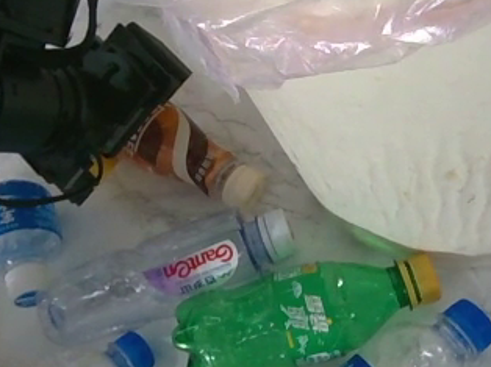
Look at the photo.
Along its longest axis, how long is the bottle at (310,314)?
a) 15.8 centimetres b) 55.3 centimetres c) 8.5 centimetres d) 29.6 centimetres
a

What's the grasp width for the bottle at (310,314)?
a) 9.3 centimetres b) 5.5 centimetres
b

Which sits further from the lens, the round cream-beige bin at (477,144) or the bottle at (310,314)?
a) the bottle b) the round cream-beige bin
a

